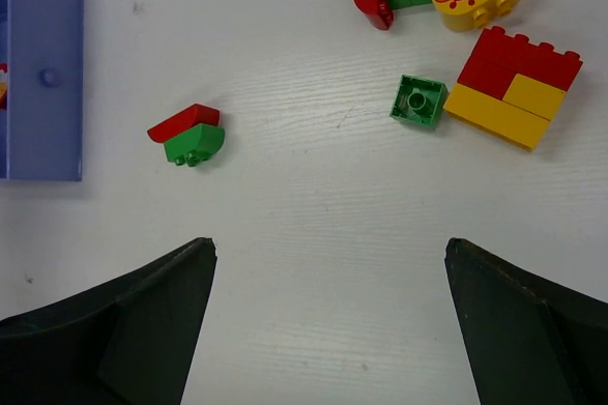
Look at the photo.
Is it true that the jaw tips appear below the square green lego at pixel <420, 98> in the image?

yes

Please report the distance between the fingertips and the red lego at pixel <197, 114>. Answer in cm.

25.5

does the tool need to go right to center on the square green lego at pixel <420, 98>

yes

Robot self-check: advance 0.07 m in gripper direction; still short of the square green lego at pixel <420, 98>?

yes

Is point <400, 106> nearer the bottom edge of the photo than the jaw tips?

no

